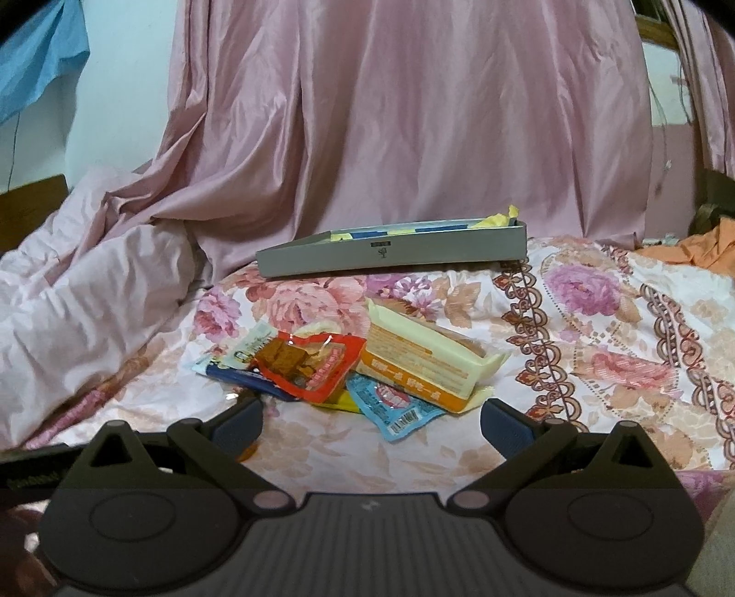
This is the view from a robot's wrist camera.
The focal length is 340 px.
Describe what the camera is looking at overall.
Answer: A black two-jaw gripper is open in front of a bed with a floral cover. A small pile of colorful packets sits on the bed, with a shallow grey box behind it. Pink satin curtains hang across the background.
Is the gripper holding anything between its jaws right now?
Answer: No, the jaws are open and empty.
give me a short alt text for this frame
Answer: Open gripper facing packets on a floral bedspread
What depth would a depth sensor at the camera report for point <427, 200>? Use millimetres. Just the number.
Answer: 648
